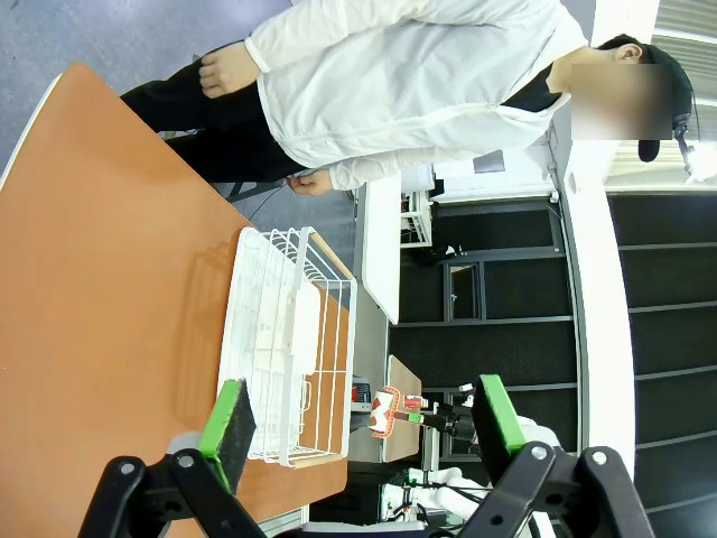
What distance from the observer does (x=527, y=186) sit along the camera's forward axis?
420.4 centimetres

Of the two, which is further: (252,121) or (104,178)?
(252,121)

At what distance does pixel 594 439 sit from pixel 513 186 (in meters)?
2.812

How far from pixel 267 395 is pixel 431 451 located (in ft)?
9.039

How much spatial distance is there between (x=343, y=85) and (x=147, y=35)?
1202 millimetres

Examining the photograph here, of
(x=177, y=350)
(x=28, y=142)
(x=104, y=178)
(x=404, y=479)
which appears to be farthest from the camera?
(x=404, y=479)

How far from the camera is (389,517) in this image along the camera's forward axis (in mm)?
1996

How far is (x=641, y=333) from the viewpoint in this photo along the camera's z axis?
132.20 inches

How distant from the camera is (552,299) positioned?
3.883m

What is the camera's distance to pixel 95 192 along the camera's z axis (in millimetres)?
416

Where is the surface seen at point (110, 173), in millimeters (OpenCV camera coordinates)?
(-314, -129, 438)

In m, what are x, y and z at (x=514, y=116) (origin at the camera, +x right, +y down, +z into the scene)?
(0.304, -0.309, 0.709)

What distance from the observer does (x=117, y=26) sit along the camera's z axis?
3.787 ft

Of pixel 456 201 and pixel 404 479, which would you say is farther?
pixel 456 201

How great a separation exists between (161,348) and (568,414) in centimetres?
397.9

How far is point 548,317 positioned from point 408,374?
2118 mm

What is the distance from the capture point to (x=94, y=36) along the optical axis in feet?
3.487

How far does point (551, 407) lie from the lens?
11.652 feet

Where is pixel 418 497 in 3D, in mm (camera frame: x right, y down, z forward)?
(346, 1274, 2078)

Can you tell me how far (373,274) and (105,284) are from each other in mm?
1264

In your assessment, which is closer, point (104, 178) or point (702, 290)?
point (104, 178)

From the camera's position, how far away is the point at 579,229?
3871 millimetres

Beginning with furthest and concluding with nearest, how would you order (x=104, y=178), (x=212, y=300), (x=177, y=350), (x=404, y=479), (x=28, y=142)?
(x=404, y=479), (x=212, y=300), (x=177, y=350), (x=104, y=178), (x=28, y=142)
